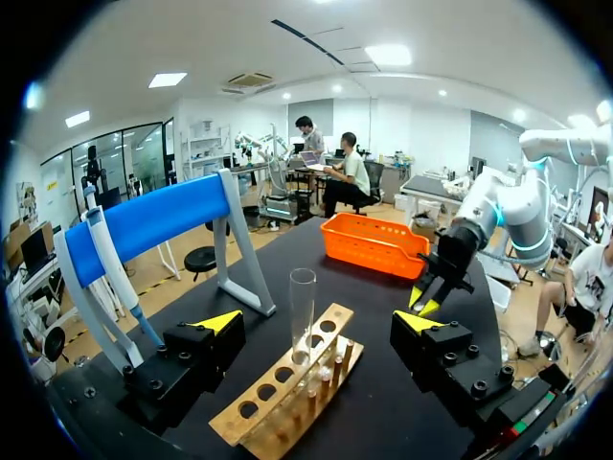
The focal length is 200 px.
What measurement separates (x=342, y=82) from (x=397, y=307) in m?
4.507

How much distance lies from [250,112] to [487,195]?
593.9 cm

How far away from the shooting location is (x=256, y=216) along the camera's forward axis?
2609 millimetres

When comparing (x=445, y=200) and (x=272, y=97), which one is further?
(x=272, y=97)

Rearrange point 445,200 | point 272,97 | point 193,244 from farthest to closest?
1. point 272,97
2. point 193,244
3. point 445,200

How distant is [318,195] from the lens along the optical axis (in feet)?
10.878

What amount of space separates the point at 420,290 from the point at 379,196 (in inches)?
93.46

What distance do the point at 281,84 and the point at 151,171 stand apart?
156.10 inches

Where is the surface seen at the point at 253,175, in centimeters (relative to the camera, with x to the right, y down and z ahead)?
(-172.4, -175.4, 525.5)

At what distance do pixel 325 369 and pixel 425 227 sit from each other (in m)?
2.146

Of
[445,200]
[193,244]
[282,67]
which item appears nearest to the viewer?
[445,200]

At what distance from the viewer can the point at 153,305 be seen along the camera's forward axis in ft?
4.135

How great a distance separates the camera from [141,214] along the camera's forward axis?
0.185 m

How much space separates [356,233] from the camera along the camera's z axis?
64.4 centimetres

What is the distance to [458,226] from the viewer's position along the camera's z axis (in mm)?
290

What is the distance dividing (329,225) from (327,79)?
3969 millimetres

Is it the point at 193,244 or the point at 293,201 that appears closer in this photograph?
the point at 193,244

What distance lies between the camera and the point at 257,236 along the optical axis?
2.468 metres

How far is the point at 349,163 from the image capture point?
2265mm

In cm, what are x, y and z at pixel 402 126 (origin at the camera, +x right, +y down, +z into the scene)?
(208.9, -272.1, 401.8)

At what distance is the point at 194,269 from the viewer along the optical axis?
119.8 cm

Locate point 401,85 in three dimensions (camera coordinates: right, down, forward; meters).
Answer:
(1.749, -3.122, 2.982)

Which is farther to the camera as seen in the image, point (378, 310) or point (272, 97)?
point (272, 97)
